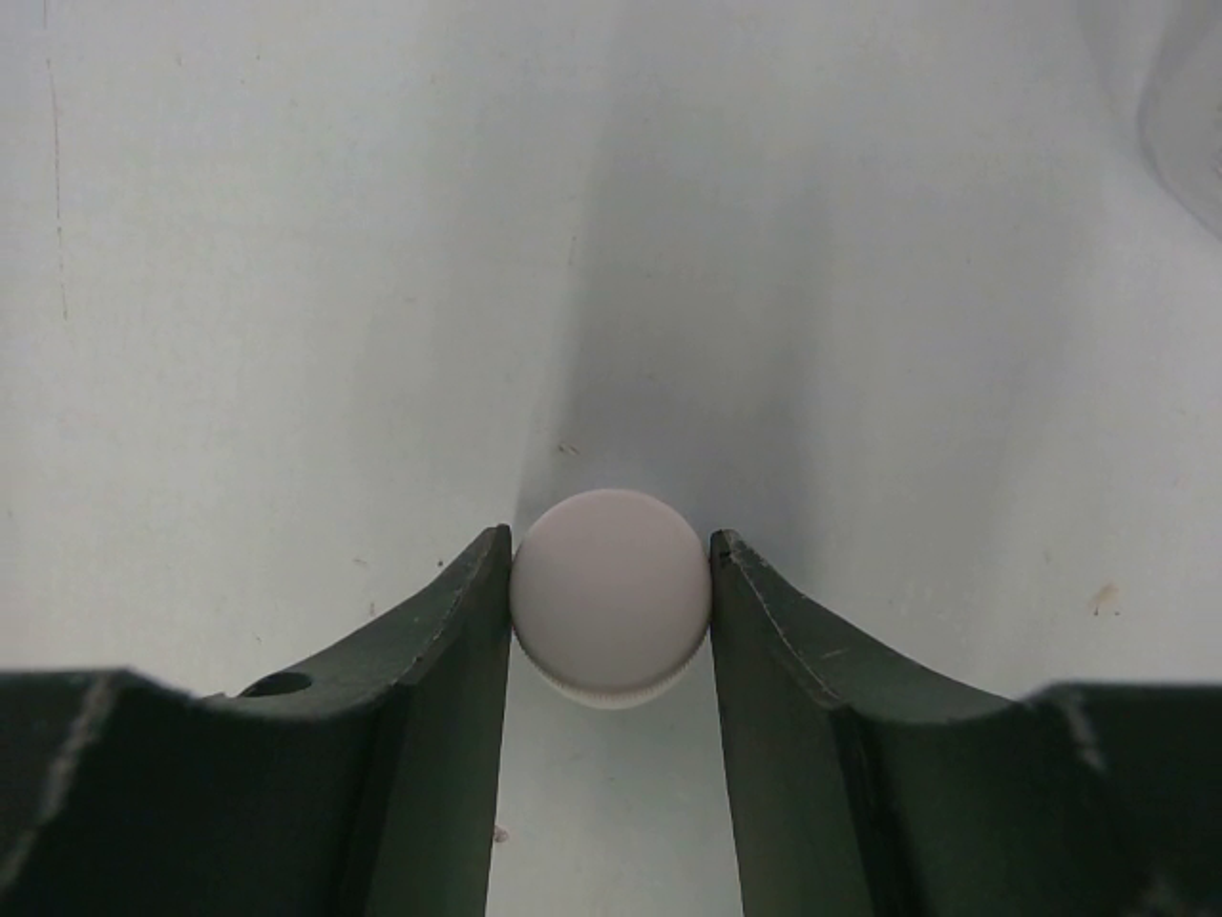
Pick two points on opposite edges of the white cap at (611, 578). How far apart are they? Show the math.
True span ≈ 3.8 cm
Opposite edges: (611, 490), (611, 707)
Apparent span = 707 - 490 = 217 px
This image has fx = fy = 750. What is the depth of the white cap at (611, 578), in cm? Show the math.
Depth = focal length · true span / apparent span = 750 · 3.8 / 217 = 13.1 cm
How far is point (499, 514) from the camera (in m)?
0.16
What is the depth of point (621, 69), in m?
0.15
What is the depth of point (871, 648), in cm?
8.8
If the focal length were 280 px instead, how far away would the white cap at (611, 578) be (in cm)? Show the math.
Depth = focal length · true span / apparent span = 280 · 3.8 / 217 = 4.9 cm
